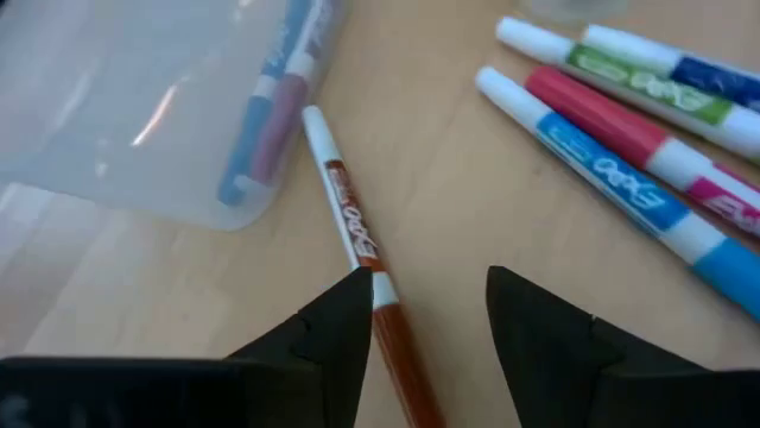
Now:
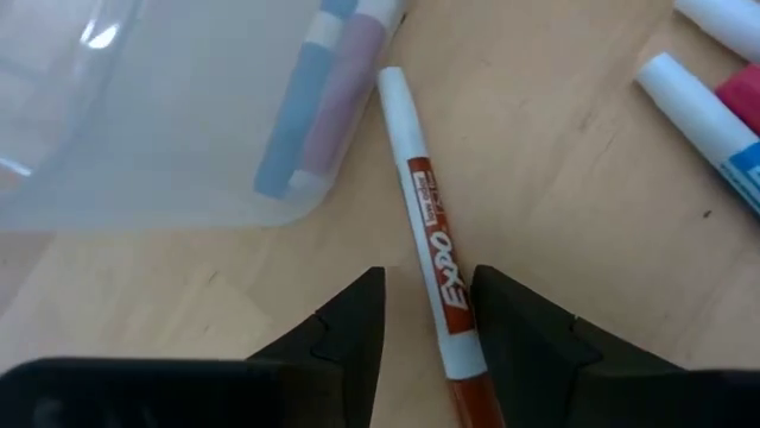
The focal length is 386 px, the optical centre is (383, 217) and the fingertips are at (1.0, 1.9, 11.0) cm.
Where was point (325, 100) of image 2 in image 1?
[266, 133]
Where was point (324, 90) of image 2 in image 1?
[265, 127]
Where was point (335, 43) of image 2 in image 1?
[272, 95]
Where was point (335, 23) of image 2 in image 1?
[272, 82]
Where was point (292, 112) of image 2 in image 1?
[242, 144]
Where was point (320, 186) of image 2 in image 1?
[266, 194]
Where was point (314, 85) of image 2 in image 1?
[257, 123]
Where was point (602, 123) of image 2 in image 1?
[459, 121]
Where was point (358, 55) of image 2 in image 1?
[288, 102]
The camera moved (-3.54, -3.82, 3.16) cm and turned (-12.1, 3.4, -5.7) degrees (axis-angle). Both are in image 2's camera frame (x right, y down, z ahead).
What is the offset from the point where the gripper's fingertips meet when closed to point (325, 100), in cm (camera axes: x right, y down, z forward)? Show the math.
Same point in image 1: (266, 133)
Lens distortion: small
Corrected for the turn = (266, 133) rotated by (12.1, -3.4, 5.7) degrees = (244, 25)
Disparity in x = 244 - 325 = -81 px
Pixels from centre = 244 - 383 = -139 px
Depth = (focal length * move right - pixels from centre * move ahead) / disparity = (386 * (-3.54) - (-139) * 3.16) / (-81) = (-1366.44 - (-439.24)) / (-81) = -927.2 / (-81) = 11.4 cm
Right of the camera = (x - centre x) * depth / focal length = (325 - 383) * 11.4 / 386 = -1.7 cm
Down from the camera = (y - centre y) * depth / focal length = (100 - 217) * 11.4 / 386 = -3.5 cm
From the fingertips = (right, down, depth) - fingertips = (-1.7, -3.5, 11.4) - (1.0, 1.9, 11.0) = (-2.7, -5.4, 0.4) cm
If I closed now, would that point be between the fingertips? no
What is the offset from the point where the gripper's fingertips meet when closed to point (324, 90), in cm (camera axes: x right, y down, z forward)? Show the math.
Same point in image 1: (265, 127)
Lens distortion: small
Corrected for the turn = (265, 127) rotated by (12.1, -3.4, 5.7) degrees = (244, 18)
Disparity in x = 244 - 324 = -80 px
Pixels from centre = 244 - 383 = -139 px
Depth = (focal length * move right - pixels from centre * move ahead) / disparity = (386 * (-3.54) - (-139) * 3.16) / (-80) = (-1366.44 - (-439.24)) / (-80) = -927.2 / (-80) = 11.6 cm
Right of the camera = (x - centre x) * depth / focal length = (324 - 383) * 11.6 / 386 = -1.8 cm
Down from the camera = (y - centre y) * depth / focal length = (90 - 217) * 11.6 / 386 = -3.8 cm
From the fingertips = (right, down, depth) - fingertips = (-1.8, -3.8, 11.6) - (1.0, 1.9, 11.0) = (-2.8, -5.7, 0.6) cm
If I closed now, would that point be between the fingertips? no
